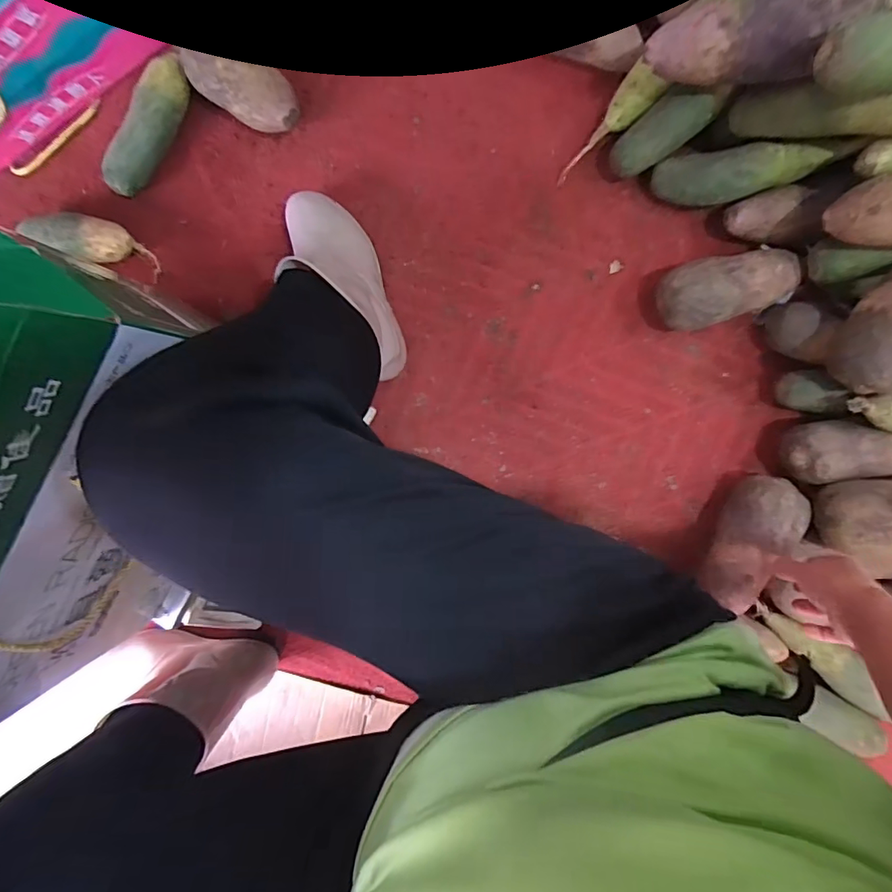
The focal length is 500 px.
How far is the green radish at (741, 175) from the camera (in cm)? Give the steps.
Edges: (649, 187), (833, 157)
True size ≈ 20.1 cm
Apparent size = √((833 − 649)² + (187 − 157)²) = 186 px
Distance from the camera = focal length × true size / apparent size = 500 × 20.1 / 186 = 54.0 cm
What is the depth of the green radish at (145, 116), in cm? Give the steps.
Edges: (177, 58), (116, 193)
True size ≈ 18.2 cm
Apparent size = √((177 − 116)² + (193 − 58)²) = 148 px
Distance from the camera = focal length × true size / apparent size = 500 × 18.2 / 148 = 61.5 cm
